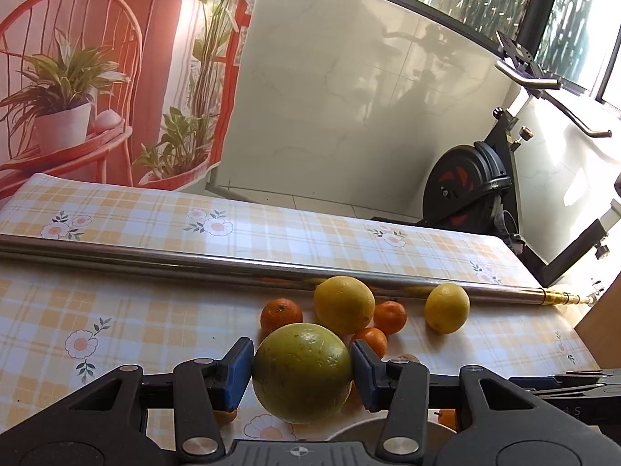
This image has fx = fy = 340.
Quick check: the yellow lemon seen at x=343, y=301 wider than 14 centimetres?
a: No
b: Yes
a: No
Identify whichever of the yellow-green round fruit seen at x=302, y=365 and the yellow lemon seen at x=343, y=301 lies farther from the camera.
a: the yellow lemon
b: the yellow-green round fruit
a: the yellow lemon
What's the 3D distance the exercise bike seen at x=469, y=194 to the yellow lemon seen at x=343, y=301?
a: 64.6 centimetres
b: 111.3 centimetres
b: 111.3 centimetres
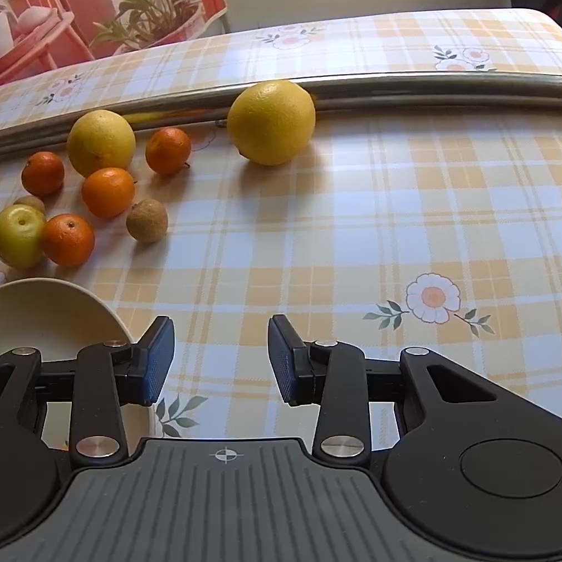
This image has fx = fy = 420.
Quick check: the orange seen at x=108, y=191 wider than 7 centimetres?
a: Yes
b: No
b: No
What's the 3D distance the orange seen at x=108, y=191 to the green apple seen at x=15, y=231?
a: 3.4 centimetres
b: 7.3 centimetres
c: 15.4 centimetres
d: 32.7 centimetres
b: 7.3 centimetres
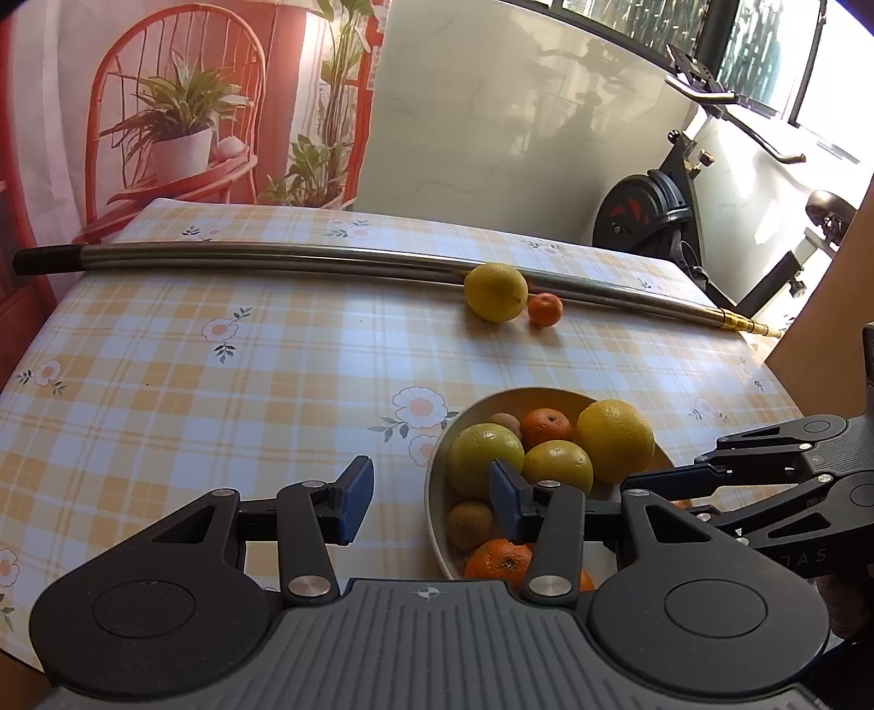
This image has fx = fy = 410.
What's the 3D distance the lemon seen at x=496, y=289 to the exercise bike seen at x=648, y=215?
a: 211.3 centimetres
b: 114.7 centimetres
c: 389.2 centimetres
d: 62.3 centimetres
b: 114.7 centimetres
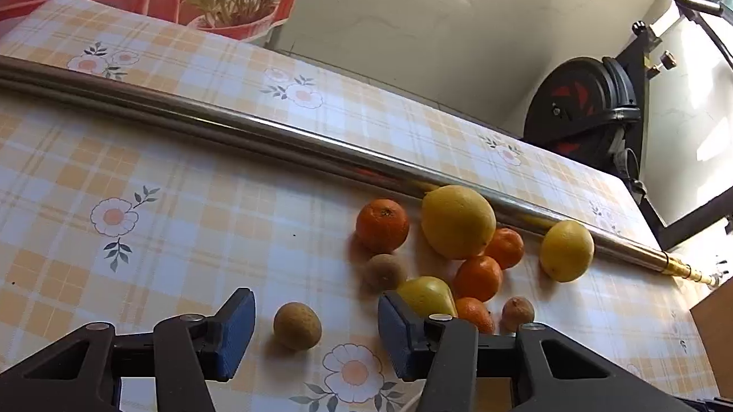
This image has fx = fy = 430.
What's the 3D distance the yellow-green round fruit seen at x=568, y=248 to the small brown fruit seen at x=295, y=325?
a: 26.6 centimetres
b: 2.8 centimetres
c: 6.0 centimetres
d: 12.6 centimetres
a: 26.6 centimetres
